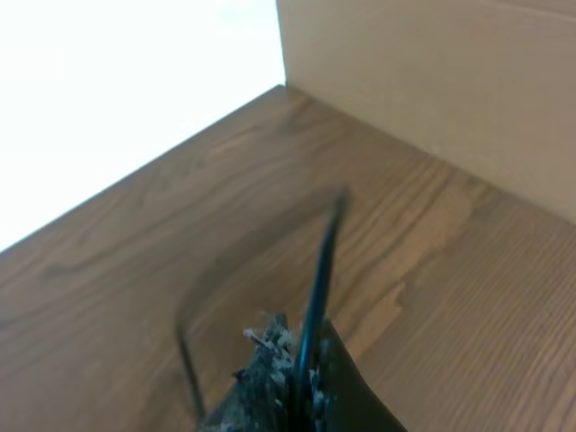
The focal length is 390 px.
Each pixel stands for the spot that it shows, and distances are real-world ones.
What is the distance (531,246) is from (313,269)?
0.20 m

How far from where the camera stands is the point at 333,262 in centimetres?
36.5

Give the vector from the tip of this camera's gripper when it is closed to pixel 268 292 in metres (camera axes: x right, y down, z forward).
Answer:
(-0.018, 0.035, 0.259)

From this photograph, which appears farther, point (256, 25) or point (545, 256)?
point (256, 25)

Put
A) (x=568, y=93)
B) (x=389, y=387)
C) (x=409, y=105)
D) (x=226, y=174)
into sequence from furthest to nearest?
1. (x=226, y=174)
2. (x=409, y=105)
3. (x=568, y=93)
4. (x=389, y=387)

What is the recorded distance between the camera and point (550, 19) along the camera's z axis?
29.0 cm

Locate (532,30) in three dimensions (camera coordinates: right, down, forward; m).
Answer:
(0.193, -0.147, 0.303)

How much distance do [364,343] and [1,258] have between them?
0.39m

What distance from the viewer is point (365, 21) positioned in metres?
0.42

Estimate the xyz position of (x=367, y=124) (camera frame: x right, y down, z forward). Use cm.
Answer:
(10.3, -11.8, 49.9)

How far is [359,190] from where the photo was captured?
16.70 inches

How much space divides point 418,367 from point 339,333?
6.4 centimetres

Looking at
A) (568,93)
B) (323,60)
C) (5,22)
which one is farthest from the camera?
(323,60)

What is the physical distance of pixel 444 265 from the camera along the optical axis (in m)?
0.35

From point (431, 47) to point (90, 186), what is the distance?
0.40 meters

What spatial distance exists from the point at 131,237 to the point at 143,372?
156 mm

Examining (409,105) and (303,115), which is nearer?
(409,105)

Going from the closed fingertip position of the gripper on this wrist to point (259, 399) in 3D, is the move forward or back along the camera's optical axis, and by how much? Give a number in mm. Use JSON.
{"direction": "back", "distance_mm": 36}

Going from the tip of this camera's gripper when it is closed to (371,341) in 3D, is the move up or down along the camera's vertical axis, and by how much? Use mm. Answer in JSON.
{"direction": "down", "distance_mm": 66}

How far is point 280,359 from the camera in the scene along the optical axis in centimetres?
7.1

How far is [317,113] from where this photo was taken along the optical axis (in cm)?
53.0

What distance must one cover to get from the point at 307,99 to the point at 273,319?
13.43 inches

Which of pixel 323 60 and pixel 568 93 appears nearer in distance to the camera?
pixel 568 93

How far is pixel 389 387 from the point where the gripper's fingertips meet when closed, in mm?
225

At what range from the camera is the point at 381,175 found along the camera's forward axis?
43.4 cm

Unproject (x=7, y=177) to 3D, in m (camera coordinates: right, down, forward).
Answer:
(-0.284, -0.040, 0.392)

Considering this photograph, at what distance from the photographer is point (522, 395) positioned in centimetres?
27.1
